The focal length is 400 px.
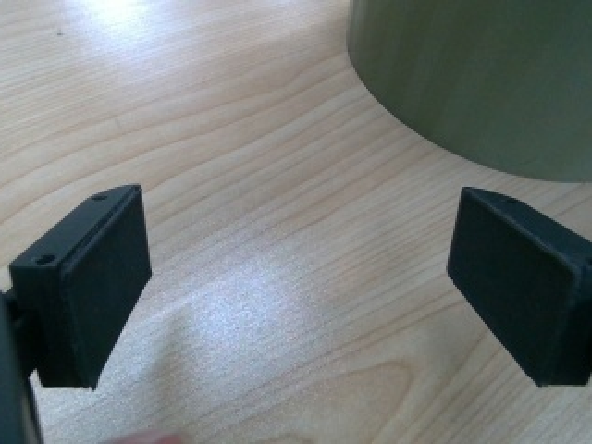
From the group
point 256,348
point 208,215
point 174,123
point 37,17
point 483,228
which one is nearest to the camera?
point 483,228

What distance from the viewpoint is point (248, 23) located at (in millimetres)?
207

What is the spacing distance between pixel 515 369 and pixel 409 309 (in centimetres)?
3.5

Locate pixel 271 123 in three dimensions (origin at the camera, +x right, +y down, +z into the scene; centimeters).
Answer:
(-1.1, -4.2, 17.1)

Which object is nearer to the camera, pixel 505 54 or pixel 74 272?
pixel 74 272

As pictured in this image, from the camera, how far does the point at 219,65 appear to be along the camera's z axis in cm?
18.7

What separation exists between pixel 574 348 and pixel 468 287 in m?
0.029

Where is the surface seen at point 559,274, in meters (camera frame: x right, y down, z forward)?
(0.047, 0.009, 0.074)

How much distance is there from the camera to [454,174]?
0.165m

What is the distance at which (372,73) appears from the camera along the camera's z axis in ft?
0.593

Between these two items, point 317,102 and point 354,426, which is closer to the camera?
point 354,426

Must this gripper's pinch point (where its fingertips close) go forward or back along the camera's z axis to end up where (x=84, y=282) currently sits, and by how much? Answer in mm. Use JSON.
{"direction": "back", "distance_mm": 38}

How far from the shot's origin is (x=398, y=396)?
118 millimetres

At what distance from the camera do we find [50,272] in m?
0.063

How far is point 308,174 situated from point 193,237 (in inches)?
2.00

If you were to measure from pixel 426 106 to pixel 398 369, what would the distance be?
4.03 inches

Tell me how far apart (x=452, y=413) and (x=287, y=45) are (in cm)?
17.3

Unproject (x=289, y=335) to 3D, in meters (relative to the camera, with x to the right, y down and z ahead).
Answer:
(-0.002, 0.035, 0.124)

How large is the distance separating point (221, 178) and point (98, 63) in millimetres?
89

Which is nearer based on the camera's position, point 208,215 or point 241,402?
point 241,402

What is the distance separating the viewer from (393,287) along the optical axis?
0.446 ft

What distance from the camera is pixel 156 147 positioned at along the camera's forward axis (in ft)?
0.517

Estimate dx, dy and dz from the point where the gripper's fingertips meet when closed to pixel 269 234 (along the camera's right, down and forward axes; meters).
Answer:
(-0.009, 0.009, 0.034)

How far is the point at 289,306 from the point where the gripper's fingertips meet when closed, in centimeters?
3.8

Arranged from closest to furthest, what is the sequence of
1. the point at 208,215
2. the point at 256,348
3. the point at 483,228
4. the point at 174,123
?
the point at 483,228 < the point at 256,348 < the point at 208,215 < the point at 174,123

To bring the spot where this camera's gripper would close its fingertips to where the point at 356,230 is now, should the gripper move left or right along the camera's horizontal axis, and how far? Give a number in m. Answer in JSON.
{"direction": "right", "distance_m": 0.022}

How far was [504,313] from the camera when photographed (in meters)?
0.090
